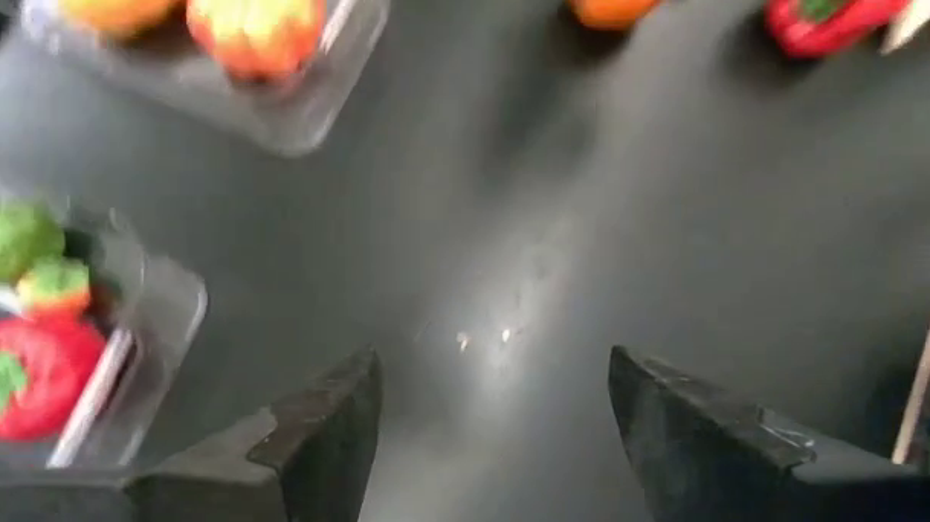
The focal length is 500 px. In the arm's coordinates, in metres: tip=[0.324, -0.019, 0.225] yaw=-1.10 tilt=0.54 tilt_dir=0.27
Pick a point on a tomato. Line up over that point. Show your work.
Tomato: at (29, 360)
Going straight down, the gripper lands at: (429, 367)
Offset right in the picture: about -0.211 m
Offset up in the picture: about 0.002 m
Picture right, in the arm's axes = (cos(yaw), sin(yaw)) = (cos(-1.10), sin(-1.10)) = (0.454, -0.891)
Picture up, in the arm's axes = (-sin(yaw), cos(yaw)) = (0.891, 0.454)
Move = offset right * picture right + offset up * picture up = -0.211 * (0.454, -0.891) + 0.002 * (0.891, 0.454) = (-0.094, 0.189) m
Goal = tip + move = (0.324, -0.019) + (-0.094, 0.189) = (0.230, 0.170) m
Distance to move = sqrt((-0.094)^2 + 0.189^2) = 0.211 m
Lined up before the move (within 0.02 m)? 0.211 >= 0.02, so no
